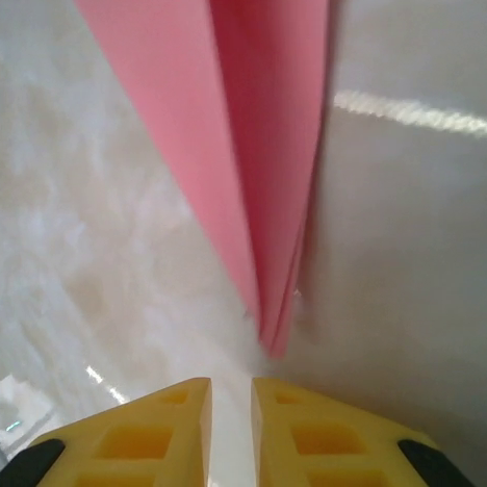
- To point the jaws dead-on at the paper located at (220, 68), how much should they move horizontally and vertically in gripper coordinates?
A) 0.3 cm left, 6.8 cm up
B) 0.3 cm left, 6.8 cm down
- A
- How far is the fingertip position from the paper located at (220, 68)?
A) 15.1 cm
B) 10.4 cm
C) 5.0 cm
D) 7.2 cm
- D
